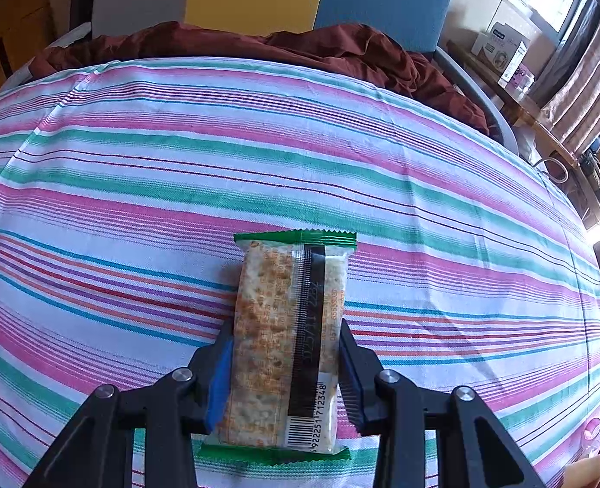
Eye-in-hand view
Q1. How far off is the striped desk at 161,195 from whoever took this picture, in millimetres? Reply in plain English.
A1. 142 mm from the camera.

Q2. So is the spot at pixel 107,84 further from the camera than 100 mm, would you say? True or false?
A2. True

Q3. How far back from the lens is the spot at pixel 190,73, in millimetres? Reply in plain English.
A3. Estimated at 213 mm.

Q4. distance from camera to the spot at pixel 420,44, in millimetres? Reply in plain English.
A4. Roughly 568 mm from the viewpoint.

